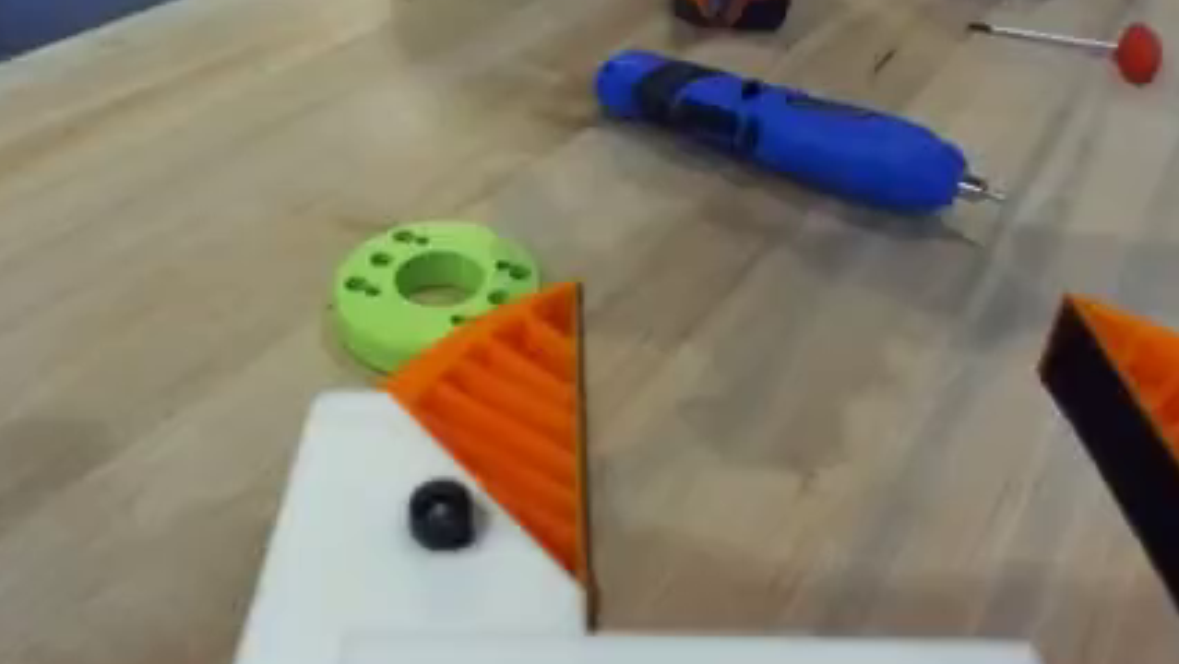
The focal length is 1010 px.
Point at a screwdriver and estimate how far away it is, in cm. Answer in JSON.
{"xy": [853, 150], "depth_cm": 50.6}
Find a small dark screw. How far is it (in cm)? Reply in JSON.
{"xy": [441, 507], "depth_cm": 13.1}
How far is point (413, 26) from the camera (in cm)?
67.1
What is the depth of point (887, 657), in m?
0.102
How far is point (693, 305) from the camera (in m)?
0.455
